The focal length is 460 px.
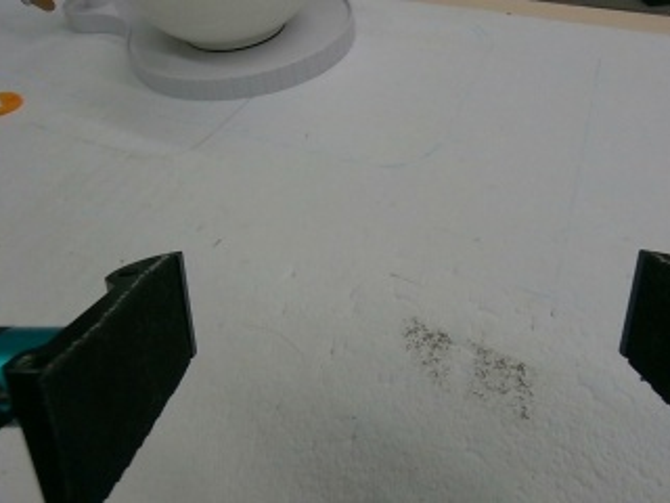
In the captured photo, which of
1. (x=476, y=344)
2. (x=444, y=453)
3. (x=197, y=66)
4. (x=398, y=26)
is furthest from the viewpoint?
(x=398, y=26)

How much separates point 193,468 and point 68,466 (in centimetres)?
10.6

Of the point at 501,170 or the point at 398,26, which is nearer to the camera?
the point at 501,170

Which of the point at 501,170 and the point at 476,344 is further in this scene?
the point at 501,170

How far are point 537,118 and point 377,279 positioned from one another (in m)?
0.146

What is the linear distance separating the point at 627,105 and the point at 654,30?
111 millimetres

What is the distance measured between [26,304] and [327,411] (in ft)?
0.470

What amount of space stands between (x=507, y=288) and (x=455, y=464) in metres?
0.075

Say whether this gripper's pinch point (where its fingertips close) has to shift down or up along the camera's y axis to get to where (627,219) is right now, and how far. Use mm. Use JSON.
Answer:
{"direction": "up", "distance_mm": 21}

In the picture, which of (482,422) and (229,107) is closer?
(482,422)

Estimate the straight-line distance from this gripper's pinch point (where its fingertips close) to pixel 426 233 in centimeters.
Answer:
10.2

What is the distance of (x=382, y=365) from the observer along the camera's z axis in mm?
169

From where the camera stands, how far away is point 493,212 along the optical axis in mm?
212

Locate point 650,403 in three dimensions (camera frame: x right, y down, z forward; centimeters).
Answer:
(10.8, 5.2, 15.0)

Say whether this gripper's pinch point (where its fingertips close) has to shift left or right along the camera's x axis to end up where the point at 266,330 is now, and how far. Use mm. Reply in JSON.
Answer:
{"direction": "left", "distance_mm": 42}

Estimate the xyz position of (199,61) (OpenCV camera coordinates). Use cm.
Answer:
(-8.9, -12.6, 30.7)

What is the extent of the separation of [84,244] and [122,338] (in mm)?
180

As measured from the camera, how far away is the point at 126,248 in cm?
22.1

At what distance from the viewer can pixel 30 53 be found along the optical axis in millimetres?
368

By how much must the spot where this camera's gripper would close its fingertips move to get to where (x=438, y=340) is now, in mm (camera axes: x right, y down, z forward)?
(25, 28, 61)

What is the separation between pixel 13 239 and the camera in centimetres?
23.2

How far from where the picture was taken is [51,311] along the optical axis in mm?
201

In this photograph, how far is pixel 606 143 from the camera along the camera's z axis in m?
0.236

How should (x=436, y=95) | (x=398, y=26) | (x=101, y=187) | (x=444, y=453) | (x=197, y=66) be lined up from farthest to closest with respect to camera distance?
(x=398, y=26) > (x=197, y=66) > (x=436, y=95) > (x=101, y=187) > (x=444, y=453)

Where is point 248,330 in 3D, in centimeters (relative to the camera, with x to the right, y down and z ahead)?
(-3.5, 3.2, 18.5)

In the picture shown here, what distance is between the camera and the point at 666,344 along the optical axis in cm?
8.0

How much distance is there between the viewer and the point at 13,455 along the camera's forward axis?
6.45 inches
